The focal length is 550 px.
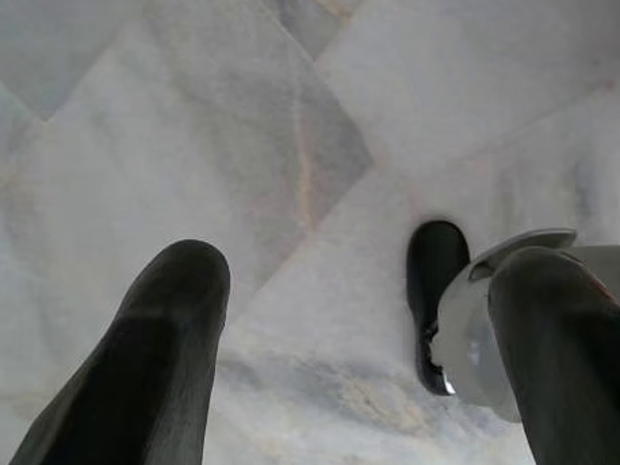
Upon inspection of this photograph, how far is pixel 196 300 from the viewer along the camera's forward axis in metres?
0.085

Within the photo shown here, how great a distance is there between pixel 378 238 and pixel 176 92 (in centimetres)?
29.2

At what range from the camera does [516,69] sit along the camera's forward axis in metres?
0.608

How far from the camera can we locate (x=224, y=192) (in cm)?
65.7

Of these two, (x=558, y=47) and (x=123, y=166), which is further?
(x=123, y=166)

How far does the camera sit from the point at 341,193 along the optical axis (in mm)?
637

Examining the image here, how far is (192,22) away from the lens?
65.2cm

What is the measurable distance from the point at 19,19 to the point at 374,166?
0.463 m

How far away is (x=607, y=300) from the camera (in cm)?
7.8

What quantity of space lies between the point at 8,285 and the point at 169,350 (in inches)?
29.00

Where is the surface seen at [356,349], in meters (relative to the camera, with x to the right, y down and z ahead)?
(0.055, 0.138, 0.645)

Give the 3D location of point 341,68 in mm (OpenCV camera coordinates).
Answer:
(36, -186, 631)

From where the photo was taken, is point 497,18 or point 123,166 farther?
point 123,166

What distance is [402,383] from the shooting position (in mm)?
640

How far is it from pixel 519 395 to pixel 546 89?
23.17 inches

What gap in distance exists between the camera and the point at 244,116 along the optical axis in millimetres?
649

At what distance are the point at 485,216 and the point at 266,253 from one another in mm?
255

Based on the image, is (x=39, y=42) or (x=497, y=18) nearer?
(x=497, y=18)

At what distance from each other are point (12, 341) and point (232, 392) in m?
0.296

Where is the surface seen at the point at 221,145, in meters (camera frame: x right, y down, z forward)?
(-0.104, -0.102, 0.654)

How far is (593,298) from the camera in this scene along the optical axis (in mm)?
79
